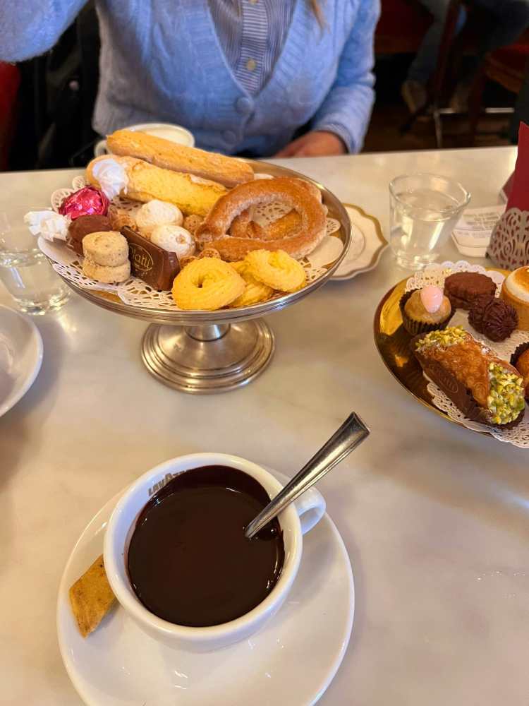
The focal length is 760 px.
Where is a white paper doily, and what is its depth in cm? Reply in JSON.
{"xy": [133, 284], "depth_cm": 50.2}
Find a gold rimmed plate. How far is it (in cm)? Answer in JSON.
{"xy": [401, 351], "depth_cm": 54.3}
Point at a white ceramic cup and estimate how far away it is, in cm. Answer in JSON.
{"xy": [230, 629], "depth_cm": 36.9}
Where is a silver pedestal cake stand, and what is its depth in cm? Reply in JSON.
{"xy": [219, 331], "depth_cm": 56.2}
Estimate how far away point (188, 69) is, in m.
0.754
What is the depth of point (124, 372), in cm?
55.8
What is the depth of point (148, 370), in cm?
55.6
